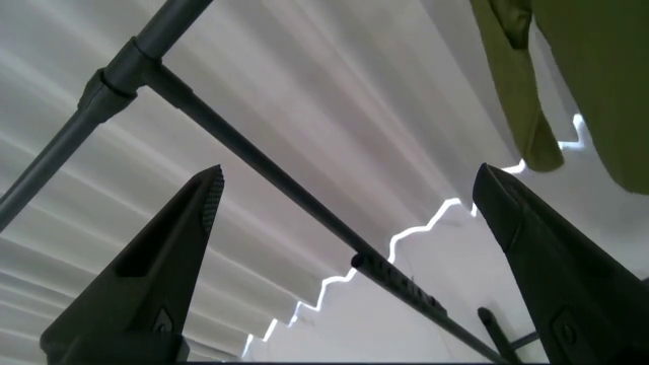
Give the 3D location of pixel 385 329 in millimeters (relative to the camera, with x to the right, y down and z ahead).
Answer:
(229, 537, 1201)

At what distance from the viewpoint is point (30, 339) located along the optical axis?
124.0 cm

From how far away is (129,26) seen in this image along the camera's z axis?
754 mm

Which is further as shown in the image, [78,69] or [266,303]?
[266,303]

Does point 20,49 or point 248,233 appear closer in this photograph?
point 20,49

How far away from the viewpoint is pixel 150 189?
1.015 m

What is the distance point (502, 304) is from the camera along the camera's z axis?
0.998 metres

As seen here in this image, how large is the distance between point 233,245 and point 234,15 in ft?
2.553

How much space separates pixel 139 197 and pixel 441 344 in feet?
3.477

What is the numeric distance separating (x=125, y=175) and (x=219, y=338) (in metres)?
0.916

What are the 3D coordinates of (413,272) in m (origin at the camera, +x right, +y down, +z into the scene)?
(0.346, 0.345, 1.263)

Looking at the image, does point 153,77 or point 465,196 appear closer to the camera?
point 153,77

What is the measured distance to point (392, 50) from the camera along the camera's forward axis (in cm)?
93.1

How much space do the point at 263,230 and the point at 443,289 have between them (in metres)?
0.676

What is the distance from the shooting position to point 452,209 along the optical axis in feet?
4.295

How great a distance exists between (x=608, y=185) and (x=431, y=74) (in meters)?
0.654

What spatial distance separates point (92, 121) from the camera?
0.976 ft

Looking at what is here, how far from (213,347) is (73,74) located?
50.24 inches

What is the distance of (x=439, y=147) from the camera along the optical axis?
1.149m

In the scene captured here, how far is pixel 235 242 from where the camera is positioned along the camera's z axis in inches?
47.89

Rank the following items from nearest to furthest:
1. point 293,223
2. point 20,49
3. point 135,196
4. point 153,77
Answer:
1. point 153,77
2. point 20,49
3. point 135,196
4. point 293,223

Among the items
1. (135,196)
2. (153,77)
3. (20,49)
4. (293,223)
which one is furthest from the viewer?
(293,223)

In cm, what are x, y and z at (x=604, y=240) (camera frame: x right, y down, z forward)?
(80.2, 16.7, 93.2)
